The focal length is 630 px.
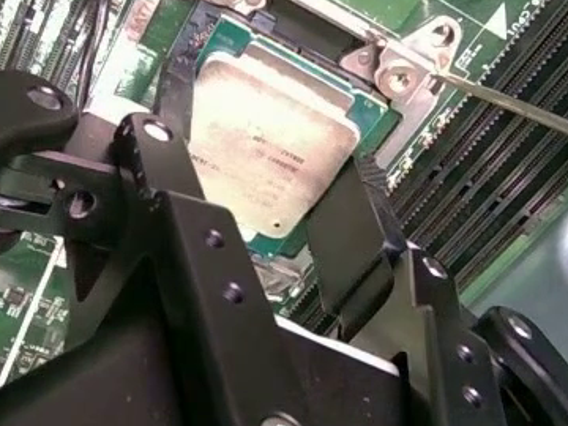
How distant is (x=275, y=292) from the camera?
0.18 m

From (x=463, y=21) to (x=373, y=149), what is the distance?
0.04 meters

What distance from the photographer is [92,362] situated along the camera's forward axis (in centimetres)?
7.1

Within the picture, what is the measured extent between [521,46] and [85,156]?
10.4cm

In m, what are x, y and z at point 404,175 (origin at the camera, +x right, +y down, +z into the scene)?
(0.031, -0.010, 0.169)

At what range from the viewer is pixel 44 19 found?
0.13 metres

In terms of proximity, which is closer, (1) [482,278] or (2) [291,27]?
(2) [291,27]

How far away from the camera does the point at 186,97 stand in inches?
5.30

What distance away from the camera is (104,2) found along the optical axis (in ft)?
0.44

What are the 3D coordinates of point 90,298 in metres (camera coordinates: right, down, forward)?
(-0.034, 0.015, 0.107)

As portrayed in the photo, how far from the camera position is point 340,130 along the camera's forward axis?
148mm

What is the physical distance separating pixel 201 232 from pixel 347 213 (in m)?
0.06

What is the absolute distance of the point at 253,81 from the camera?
140mm

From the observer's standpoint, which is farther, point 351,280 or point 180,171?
point 351,280

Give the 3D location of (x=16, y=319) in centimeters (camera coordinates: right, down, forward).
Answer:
(-8.3, 3.3, 19.0)

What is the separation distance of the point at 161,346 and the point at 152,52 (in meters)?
0.09

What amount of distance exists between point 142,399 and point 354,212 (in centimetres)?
8.3

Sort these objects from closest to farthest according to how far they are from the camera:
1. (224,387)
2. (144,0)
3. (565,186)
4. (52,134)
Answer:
(224,387), (52,134), (144,0), (565,186)

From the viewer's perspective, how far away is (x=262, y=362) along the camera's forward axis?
7.4cm

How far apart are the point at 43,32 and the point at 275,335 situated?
9.5 cm

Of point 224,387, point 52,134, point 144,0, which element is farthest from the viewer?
point 144,0

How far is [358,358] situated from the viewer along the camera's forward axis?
0.315 ft

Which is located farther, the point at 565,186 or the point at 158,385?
the point at 565,186
